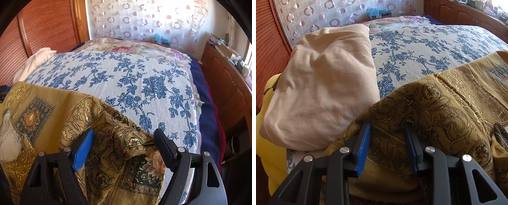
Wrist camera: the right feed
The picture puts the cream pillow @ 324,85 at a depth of 14.6 centimetres.
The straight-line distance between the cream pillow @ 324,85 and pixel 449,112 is 14.3 centimetres.
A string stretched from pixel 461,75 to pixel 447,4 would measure 187.3 centimetres.
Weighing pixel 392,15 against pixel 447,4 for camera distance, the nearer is pixel 447,4.
